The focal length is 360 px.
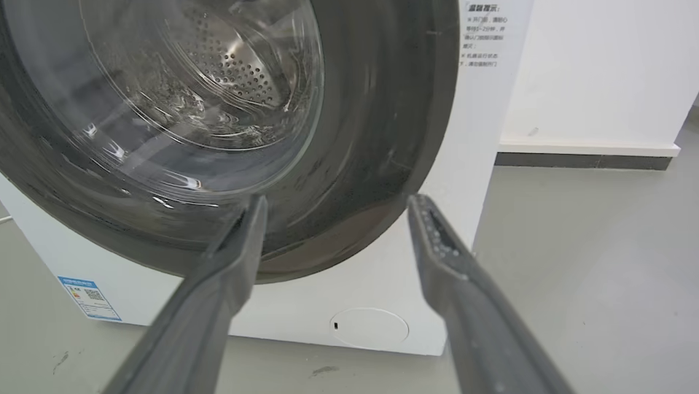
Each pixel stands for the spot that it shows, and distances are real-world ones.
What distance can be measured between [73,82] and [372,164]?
0.33 metres

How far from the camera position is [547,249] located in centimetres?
78.0

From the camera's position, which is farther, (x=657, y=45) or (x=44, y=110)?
(x=657, y=45)

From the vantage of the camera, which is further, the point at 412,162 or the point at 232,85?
the point at 232,85

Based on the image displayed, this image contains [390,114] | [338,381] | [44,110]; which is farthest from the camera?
[338,381]

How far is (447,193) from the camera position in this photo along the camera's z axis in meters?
0.36

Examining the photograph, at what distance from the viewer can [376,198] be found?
31.7cm

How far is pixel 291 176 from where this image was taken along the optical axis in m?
0.36

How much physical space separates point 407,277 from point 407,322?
10.3 centimetres

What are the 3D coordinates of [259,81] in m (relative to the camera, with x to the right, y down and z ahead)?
(-0.097, -0.123, 0.373)

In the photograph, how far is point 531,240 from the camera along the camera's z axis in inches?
31.32

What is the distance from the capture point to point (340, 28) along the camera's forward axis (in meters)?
0.24

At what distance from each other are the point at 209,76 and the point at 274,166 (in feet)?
0.41

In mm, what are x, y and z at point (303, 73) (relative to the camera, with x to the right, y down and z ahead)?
(-45, -119, 341)

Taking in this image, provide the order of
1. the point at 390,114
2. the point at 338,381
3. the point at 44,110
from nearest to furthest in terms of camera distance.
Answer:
the point at 390,114 → the point at 44,110 → the point at 338,381

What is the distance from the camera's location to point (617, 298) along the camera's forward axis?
2.222ft

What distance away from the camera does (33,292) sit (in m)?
0.72

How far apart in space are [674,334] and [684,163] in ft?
1.99

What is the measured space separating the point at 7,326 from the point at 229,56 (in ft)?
2.43

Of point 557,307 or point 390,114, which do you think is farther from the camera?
point 557,307

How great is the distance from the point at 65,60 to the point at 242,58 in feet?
0.60

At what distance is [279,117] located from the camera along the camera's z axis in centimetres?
38.4

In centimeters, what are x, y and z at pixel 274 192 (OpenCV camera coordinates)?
(-7.9, -0.4, 37.3)
